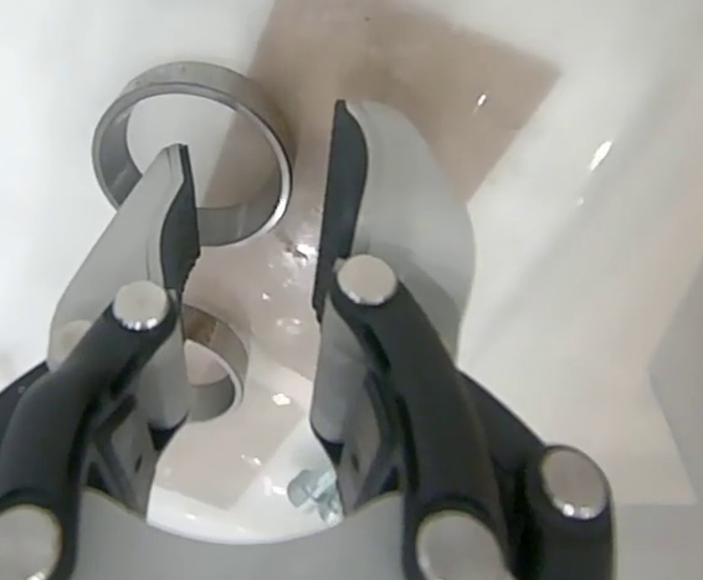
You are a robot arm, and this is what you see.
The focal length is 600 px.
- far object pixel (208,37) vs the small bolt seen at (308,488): the small bolt seen at (308,488)
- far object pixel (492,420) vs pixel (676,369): pixel (676,369)
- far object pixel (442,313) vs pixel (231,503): pixel (231,503)
